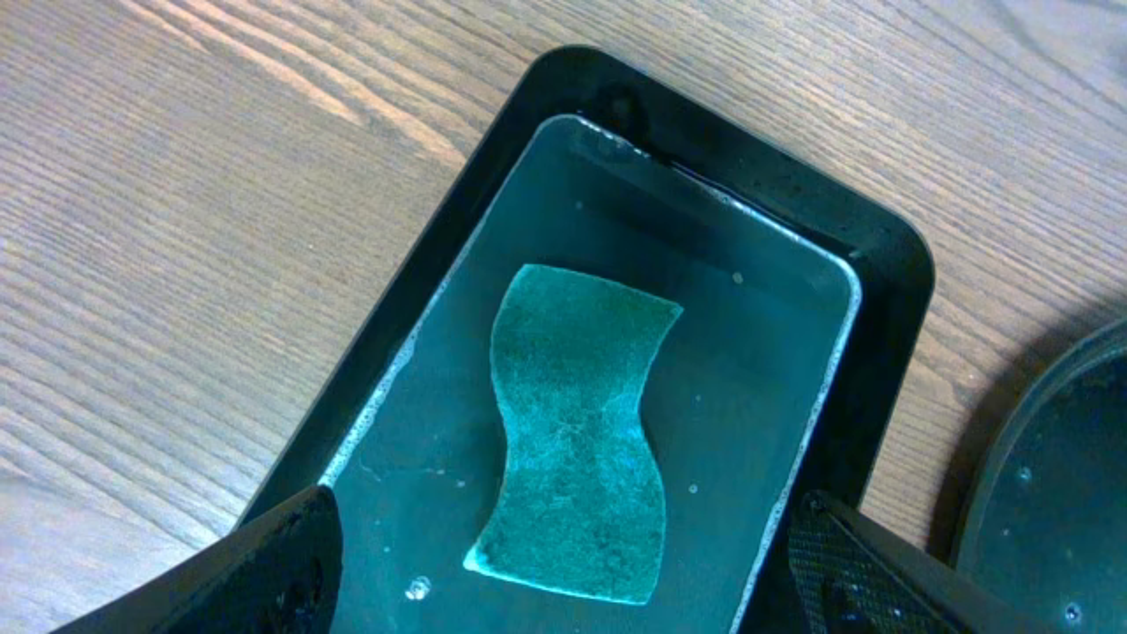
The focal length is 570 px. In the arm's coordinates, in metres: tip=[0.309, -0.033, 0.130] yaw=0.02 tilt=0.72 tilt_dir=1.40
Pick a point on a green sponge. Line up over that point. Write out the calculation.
Green sponge: pixel (573, 439)
Spot straight below the gripper: (510, 487)
Gap right in the image ≈ 0.020 m
Gap up in the image ≈ 0.017 m
Image right, in the arm's axes = (cos(yaw), sin(yaw)) = (cos(0.02), sin(0.02)) = (1.000, 0.020)
Image up, in the arm's axes = (-sin(yaw), cos(yaw)) = (-0.020, 1.000)
Move = gap right * image right + gap up * image up = 0.020 * (1.000, 0.020) + 0.017 * (-0.020, 1.000) = (0.020, 0.017) m
New position = tip + move = (0.309, -0.033) + (0.020, 0.017) = (0.329, -0.016) m
Distance to move = sqrt(0.020^2 + 0.017^2) = 0.026 m
Lined up before the move (within 0.02 m)? 0.026 >= 0.02, so no
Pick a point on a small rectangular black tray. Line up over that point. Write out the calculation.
Small rectangular black tray: pixel (890, 265)
Spot straight below the gripper: (510, 487)
Gap right in the image ≈ 0.161 m
Gap up in the image ≈ 0.093 m
Image right, in the arm's axes = (cos(yaw), sin(yaw)) = (cos(0.02), sin(0.02)) = (1.000, 0.020)
Image up, in the arm's axes = (-sin(yaw), cos(yaw)) = (-0.020, 1.000)
Move = gap right * image right + gap up * image up = 0.161 * (1.000, 0.020) + 0.093 * (-0.020, 1.000) = (0.159, 0.096) m
New position = tip + move = (0.309, -0.033) + (0.159, 0.096) = (0.468, 0.063) m
Distance to move = sqrt(0.159^2 + 0.096^2) = 0.186 m
Lined up before the move (within 0.02 m)? 0.186 >= 0.02, so no
